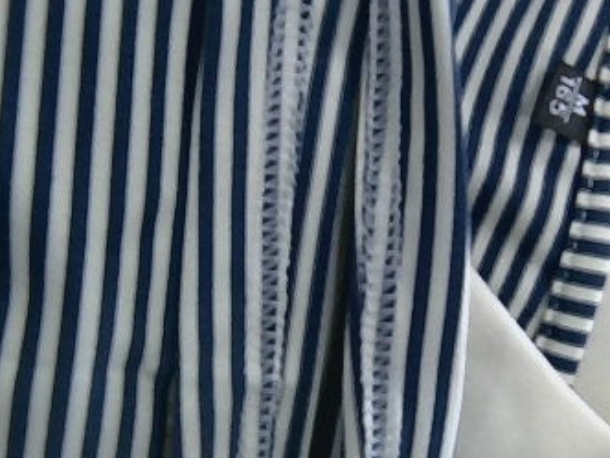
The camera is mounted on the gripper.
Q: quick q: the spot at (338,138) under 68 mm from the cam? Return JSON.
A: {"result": false}
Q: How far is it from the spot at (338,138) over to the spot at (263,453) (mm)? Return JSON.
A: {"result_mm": 63}
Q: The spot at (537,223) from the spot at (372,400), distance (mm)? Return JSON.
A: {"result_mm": 53}
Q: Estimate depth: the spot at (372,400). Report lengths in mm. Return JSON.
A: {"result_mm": 161}
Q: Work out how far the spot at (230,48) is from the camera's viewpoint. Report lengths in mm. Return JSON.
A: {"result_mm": 164}
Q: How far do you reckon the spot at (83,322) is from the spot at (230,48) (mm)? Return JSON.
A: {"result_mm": 58}
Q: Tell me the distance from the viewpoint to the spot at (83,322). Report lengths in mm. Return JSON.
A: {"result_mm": 162}
